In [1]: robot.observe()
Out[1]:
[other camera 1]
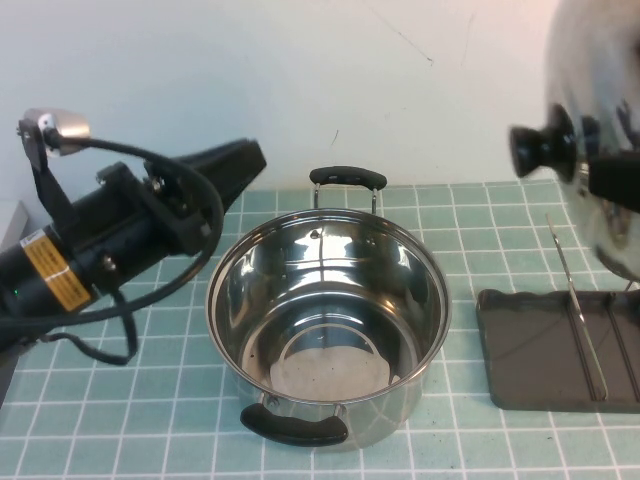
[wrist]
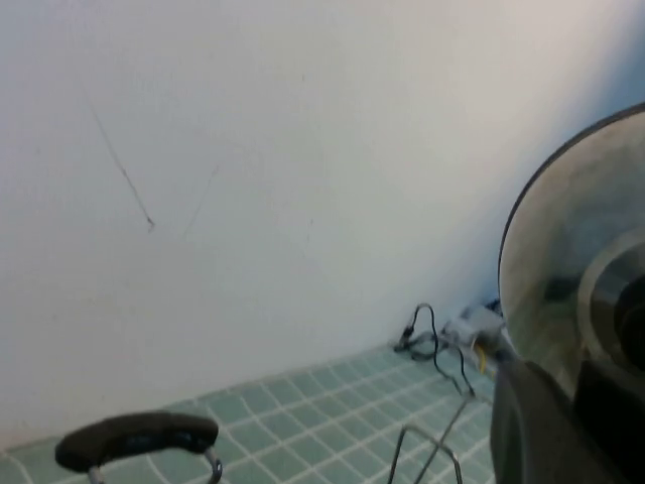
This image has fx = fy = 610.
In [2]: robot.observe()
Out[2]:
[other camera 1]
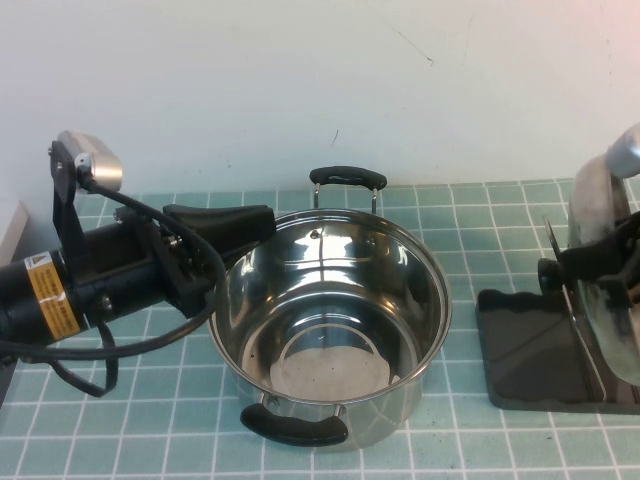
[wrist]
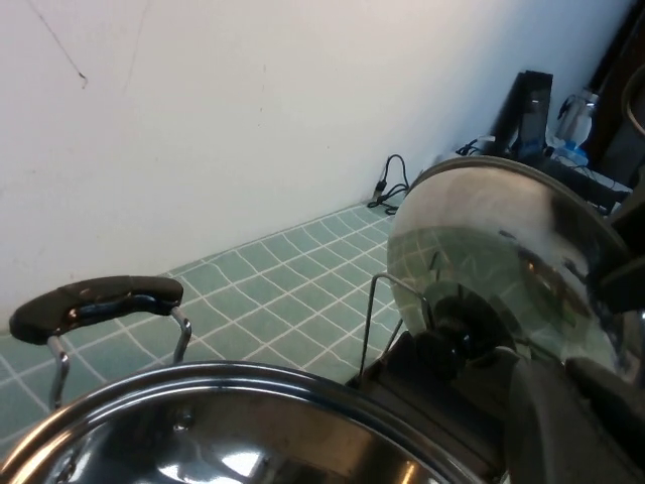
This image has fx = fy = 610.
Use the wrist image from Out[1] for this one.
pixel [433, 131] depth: 72 centimeters.
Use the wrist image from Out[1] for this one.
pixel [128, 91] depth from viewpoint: 39 centimeters.
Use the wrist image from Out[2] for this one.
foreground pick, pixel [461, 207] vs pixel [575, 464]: Pixel [575, 464].
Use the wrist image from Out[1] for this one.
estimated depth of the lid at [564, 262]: 16 centimeters.
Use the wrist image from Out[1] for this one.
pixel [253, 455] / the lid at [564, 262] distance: 52 centimeters.
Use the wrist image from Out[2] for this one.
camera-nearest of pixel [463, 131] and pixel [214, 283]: Pixel [214, 283].
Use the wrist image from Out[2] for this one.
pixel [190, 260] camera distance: 69 centimeters.
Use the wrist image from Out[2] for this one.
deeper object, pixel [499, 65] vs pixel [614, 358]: Pixel [499, 65].
